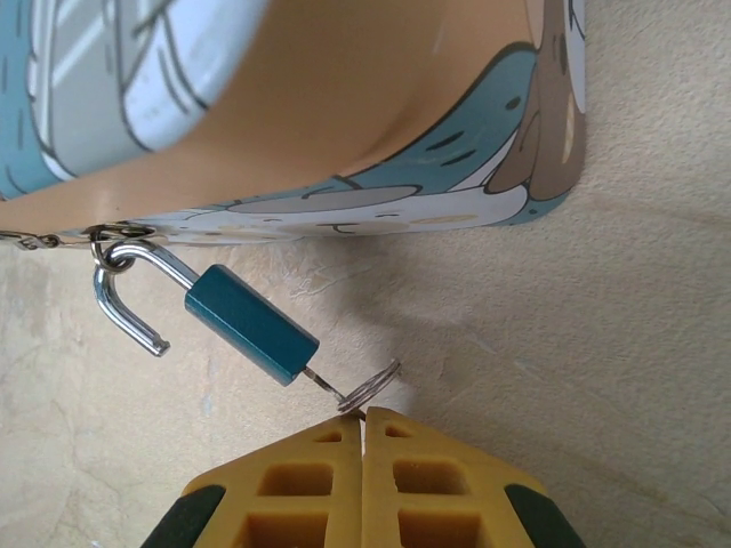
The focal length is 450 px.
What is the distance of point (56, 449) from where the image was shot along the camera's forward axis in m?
0.223

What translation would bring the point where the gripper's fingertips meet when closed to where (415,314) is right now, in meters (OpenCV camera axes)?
(0.011, -0.024, 0.005)

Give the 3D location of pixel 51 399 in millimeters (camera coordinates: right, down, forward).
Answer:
(-159, 65, 227)

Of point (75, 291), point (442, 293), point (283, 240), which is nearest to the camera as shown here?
point (442, 293)

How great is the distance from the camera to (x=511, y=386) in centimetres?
8.6

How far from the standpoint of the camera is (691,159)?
6.9 centimetres

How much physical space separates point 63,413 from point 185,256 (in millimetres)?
131

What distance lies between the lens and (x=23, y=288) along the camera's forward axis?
10.09 inches

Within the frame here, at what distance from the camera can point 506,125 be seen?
0.168 ft

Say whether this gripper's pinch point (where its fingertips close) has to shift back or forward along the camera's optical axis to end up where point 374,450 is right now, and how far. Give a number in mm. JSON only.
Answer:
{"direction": "back", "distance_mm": 19}

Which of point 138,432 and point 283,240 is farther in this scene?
point 138,432

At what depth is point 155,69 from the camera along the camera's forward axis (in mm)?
32

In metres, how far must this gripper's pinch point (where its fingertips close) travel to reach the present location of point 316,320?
0.034

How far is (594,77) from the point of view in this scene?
0.078 meters

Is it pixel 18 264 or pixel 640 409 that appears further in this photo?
pixel 18 264

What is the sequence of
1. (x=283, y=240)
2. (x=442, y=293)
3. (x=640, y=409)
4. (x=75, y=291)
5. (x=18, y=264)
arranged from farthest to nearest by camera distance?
(x=18, y=264), (x=75, y=291), (x=283, y=240), (x=442, y=293), (x=640, y=409)

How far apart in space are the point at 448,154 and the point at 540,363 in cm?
5.0

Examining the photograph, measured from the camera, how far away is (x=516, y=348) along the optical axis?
0.085m

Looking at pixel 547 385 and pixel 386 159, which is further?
pixel 547 385

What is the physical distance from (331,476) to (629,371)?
0.052 meters

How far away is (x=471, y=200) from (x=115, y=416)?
0.594ft

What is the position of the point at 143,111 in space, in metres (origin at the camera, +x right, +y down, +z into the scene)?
(-0.017, -0.012, 0.034)

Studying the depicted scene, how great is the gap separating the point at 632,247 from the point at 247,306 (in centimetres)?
6.6

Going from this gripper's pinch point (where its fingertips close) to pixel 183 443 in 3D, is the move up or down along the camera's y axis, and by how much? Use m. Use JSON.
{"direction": "down", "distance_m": 0.026}

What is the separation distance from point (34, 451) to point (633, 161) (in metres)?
0.301

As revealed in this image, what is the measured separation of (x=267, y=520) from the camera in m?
0.060

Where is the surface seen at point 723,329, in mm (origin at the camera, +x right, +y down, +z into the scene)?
(54, 9, 67)
